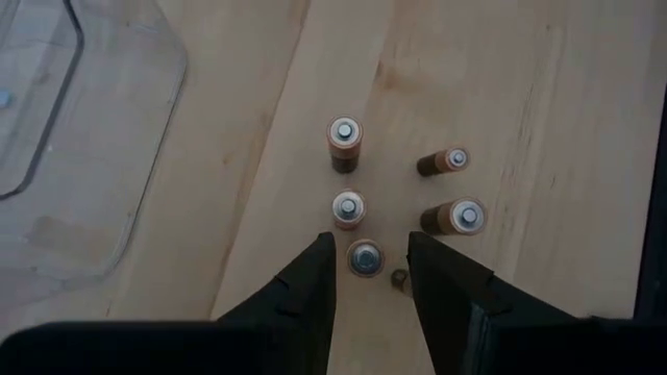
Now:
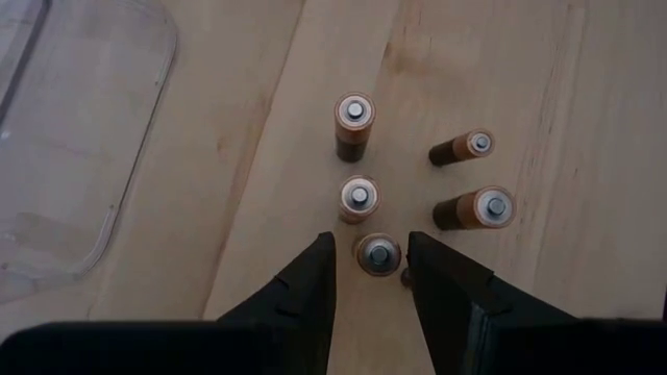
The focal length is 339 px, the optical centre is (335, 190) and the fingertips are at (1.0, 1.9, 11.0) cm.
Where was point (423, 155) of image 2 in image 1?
[412, 166]
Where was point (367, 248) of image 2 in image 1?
[355, 252]
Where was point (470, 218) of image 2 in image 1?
[448, 225]
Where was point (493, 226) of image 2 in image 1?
[466, 233]
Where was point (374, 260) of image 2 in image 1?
[361, 263]
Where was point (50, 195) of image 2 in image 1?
[75, 203]
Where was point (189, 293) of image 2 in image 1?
[198, 294]
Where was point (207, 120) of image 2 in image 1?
[215, 136]
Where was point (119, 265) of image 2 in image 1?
[136, 267]
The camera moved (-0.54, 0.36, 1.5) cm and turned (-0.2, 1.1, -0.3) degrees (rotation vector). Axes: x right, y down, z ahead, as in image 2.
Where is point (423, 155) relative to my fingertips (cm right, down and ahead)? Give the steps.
Match in image 1: (412, 166)
Lens distortion: small
Without the rotation = (412, 166) rotated by (0.2, -1.1, 0.3) degrees = (405, 165)
Parallax in x = 405 − 423 = -18 px
Pixels from centre = 405 − 335 = 70 px
Depth = (focal length × move right − pixels from centre × move ahead) ÷ parallax = (339 × (-0.54) − 70 × 1.5) ÷ (-18) = (-183.06 − 105) ÷ (-18) = -288.06 ÷ (-18) = 16.0 cm
Right of the camera = (x − centre x) × depth ÷ focal length = (423 − 335) × 16.0 ÷ 339 = 4.2 cm
Down from the camera = (y − centre y) × depth ÷ focal length = (155 − 190) × 16.0 ÷ 339 = -1.7 cm
From the fingertips = (right, down, depth) − fingertips = (4.2, -1.7, 16.0) − (1.0, 1.9, 11.0) = (3.2, -3.6, 5.0) cm
Between the fingers? no
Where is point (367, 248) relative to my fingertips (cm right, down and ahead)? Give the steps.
Match in image 1: (355, 252)
Lens distortion: small
Without the rotation = (355, 252) rotated by (0.2, -1.1, 0.3) degrees = (348, 251)
Parallax in x = 348 − 367 = -19 px
Pixels from centre = 348 − 335 = 13 px
Depth = (focal length × move right − pixels from centre × move ahead) ÷ parallax = (339 × (-0.54) − 13 × 1.5) ÷ (-19) = (-183.06 − 19.5) ÷ (-19) = -202.56 ÷ (-19) = 10.7 cm
Right of the camera = (x − centre x) × depth ÷ focal length = (367 − 335) × 10.7 ÷ 339 = 1.0 cm
Down from the camera = (y − centre y) × depth ÷ focal length = (248 − 190) × 10.7 ÷ 339 = 1.8 cm
From the fingertips = (right, down, depth) − fingertips = (1.0, 1.8, 10.7) − (1.0, 1.9, 11.0) = (0.0, -0.1, -0.3) cm
Between the fingers? yes
